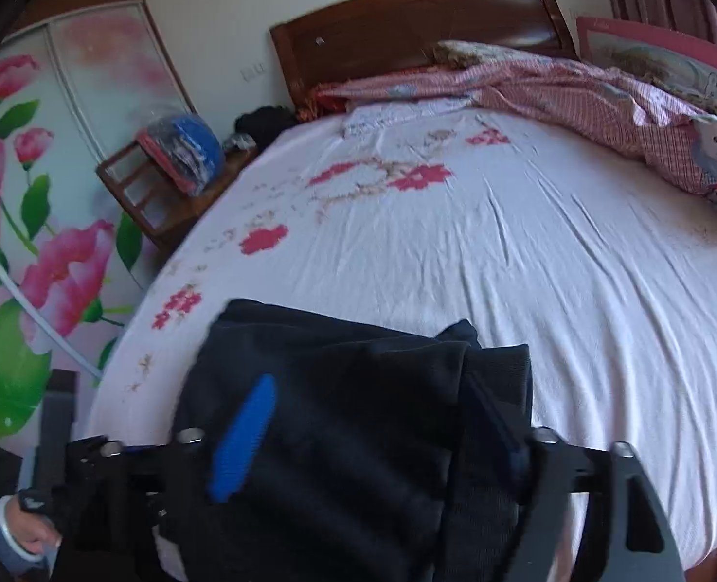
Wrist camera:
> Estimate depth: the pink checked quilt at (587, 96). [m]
I'd estimate 0.464 m.
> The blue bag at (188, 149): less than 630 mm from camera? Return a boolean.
false
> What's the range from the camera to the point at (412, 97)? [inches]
Estimated at 38.1 in.
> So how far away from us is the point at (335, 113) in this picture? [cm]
Roughly 120.8 cm from the viewpoint.
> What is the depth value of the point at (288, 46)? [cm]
About 133.1 cm from the camera.
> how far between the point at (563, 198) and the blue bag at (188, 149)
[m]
Straight line: 1.358 m.
